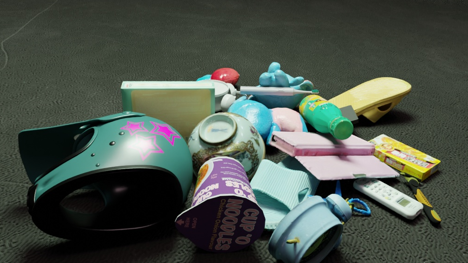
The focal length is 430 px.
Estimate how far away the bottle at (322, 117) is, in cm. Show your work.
Edge pixels: (303, 98), (348, 137)
Real span parallel to the image plane ~ 13.1 cm
Span in pixels = sqrt((348 - 303)**2 + (137 - 98)**2) = 60 px
Distance from the camera = focal length * real span / span in pixels = 430 * 13.1 / 60 = 93.9 cm
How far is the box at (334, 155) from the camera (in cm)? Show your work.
Edge pixels: (270, 138), (399, 175)
Real span parallel to the image plane ~ 27.6 cm
Span in pixels = sqrt((399 - 270)**2 + (175 - 138)**2) = 134 px
Distance from the camera = focal length * real span / span in pixels = 430 * 27.6 / 134 = 88.6 cm
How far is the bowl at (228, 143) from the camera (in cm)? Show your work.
Edge pixels: (187, 144), (264, 144)
Real span parallel to the image plane ~ 15.1 cm
Span in pixels = 264 - 187 = 77 px
Distance from the camera = focal length * real span / span in pixels = 430 * 15.1 / 77 = 84.3 cm
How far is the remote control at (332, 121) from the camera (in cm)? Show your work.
Edge pixels: (299, 105), (357, 119)
Real span parallel to the image plane ~ 14.6 cm
Span in pixels = sqrt((357 - 299)**2 + (119 - 105)**2) = 60 px
Distance from the camera = focal length * real span / span in pixels = 430 * 14.6 / 60 = 104.6 cm
